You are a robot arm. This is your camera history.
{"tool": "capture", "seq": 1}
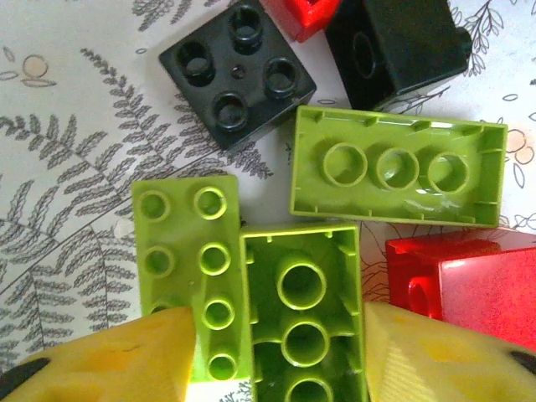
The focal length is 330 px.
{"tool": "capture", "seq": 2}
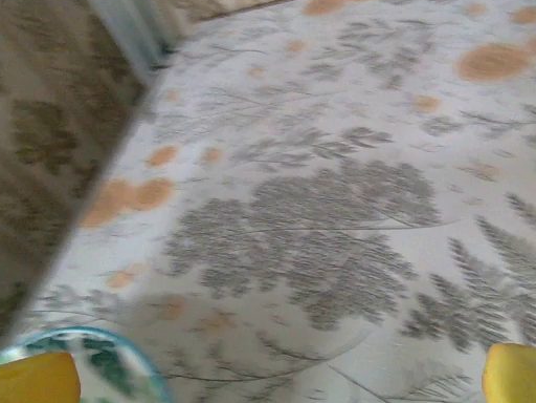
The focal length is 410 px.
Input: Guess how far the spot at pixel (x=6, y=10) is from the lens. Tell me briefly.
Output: Close to 34.1 centimeters.
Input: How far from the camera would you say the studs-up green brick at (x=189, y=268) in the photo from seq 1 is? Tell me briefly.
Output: Somewhere near 9.5 centimeters.
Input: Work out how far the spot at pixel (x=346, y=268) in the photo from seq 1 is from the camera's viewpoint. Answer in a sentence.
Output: The spot at pixel (x=346, y=268) in the photo from seq 1 sits about 9.0 centimeters away.
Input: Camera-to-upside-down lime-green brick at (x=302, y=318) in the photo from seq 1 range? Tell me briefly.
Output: 8.7 centimeters or so.
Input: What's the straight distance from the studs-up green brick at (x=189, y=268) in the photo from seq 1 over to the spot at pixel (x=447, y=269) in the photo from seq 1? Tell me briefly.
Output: Somewhere around 6.9 centimeters.
